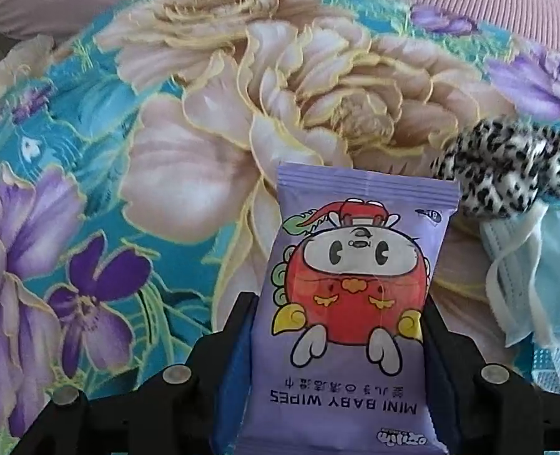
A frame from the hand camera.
distance camera to point x=501, y=106: 227 mm
camera-to-point x=453, y=117 distance: 223 mm
lens-to-point x=347, y=216 distance: 114 mm
Distance (point x=46, y=262, point x=347, y=216): 175 mm
depth at point x=46, y=262: 190 mm
point x=83, y=138 z distance from camera: 238 mm
Distance (point x=369, y=237, point x=480, y=138): 92 mm
